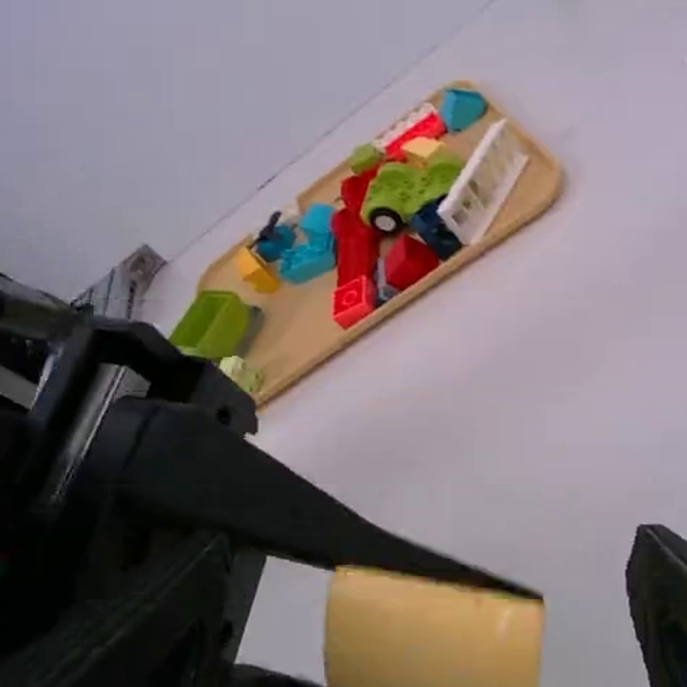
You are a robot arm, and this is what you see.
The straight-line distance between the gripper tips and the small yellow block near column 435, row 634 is 1.3 centimetres.
